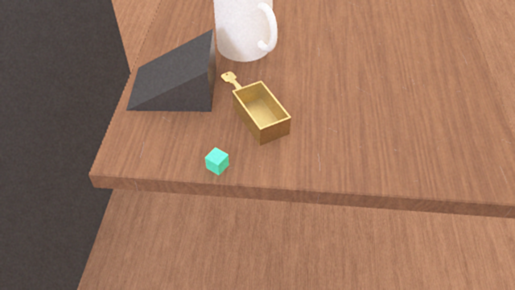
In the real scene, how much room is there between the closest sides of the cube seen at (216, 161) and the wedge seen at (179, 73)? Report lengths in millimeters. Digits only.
83

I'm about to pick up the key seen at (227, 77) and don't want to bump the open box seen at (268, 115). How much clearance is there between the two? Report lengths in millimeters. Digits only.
18

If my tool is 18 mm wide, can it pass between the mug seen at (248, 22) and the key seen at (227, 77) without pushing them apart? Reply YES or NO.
YES

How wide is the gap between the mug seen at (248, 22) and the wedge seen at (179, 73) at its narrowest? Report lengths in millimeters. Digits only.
29

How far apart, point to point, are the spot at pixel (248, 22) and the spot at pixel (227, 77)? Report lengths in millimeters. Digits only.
85

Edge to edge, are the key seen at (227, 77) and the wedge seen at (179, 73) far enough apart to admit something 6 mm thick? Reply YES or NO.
YES

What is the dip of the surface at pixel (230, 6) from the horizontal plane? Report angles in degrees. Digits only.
90

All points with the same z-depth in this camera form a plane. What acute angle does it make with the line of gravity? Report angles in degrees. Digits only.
49

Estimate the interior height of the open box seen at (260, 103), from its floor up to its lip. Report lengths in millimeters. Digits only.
30

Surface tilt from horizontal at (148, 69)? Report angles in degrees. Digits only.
31

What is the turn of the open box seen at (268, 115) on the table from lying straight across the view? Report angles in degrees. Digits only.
62

